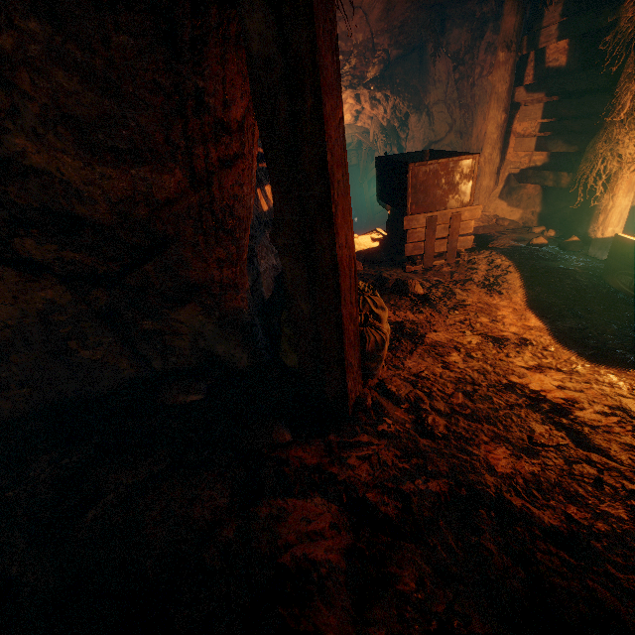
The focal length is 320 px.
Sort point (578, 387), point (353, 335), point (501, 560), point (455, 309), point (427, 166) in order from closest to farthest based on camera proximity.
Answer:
point (501, 560), point (353, 335), point (578, 387), point (455, 309), point (427, 166)

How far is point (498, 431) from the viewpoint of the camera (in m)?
2.29

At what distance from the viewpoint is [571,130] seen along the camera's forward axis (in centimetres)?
496

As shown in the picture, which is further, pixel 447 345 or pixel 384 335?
pixel 447 345

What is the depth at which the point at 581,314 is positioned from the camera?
3.55 m

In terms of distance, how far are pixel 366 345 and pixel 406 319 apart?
1268mm

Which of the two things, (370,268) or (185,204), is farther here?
(370,268)

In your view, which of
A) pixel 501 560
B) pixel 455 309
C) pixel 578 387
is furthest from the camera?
pixel 455 309

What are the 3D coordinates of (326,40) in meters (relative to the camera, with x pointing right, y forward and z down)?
(0.04, 1.46, -1.28)

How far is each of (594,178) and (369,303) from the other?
14.8 ft

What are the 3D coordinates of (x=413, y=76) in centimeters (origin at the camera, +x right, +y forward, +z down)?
(264, 876, -664)

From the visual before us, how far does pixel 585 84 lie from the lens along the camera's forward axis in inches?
181

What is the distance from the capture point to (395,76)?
8844 mm

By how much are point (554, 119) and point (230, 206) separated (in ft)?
20.0

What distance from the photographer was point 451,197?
4602 mm

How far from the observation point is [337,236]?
1825mm

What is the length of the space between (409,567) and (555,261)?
460cm

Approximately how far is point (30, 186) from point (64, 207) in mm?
202

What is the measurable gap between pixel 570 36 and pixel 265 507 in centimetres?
724

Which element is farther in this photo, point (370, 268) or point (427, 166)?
point (370, 268)

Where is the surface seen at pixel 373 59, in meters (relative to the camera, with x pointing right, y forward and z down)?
(1.44, 8.15, -6.63)

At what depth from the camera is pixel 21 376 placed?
2.76m

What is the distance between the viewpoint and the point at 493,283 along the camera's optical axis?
166 inches
